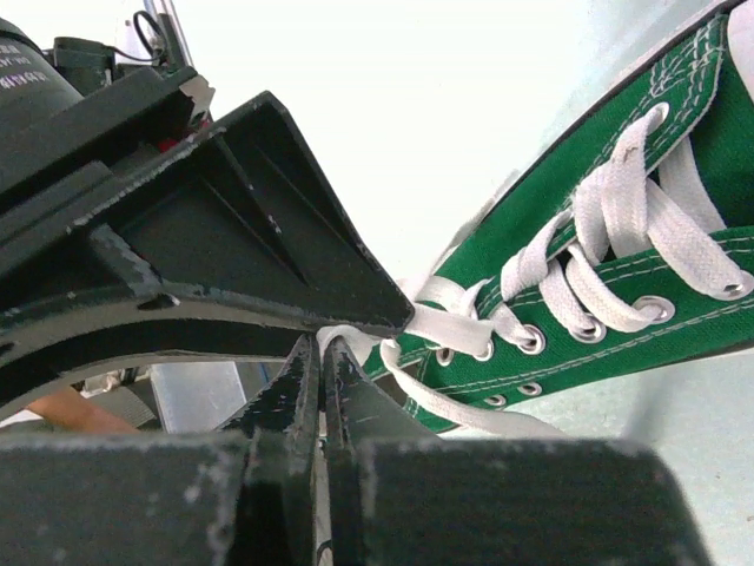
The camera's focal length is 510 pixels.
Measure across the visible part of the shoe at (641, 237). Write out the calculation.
Physical size ≈ 8.4 cm
Endpoints: (553, 145), (751, 352)
Size in pixels = sqrt((751 - 553)^2 + (352 - 145)^2) = 286 px
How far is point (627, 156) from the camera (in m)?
0.131
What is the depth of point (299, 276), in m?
0.142
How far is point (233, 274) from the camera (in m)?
0.132
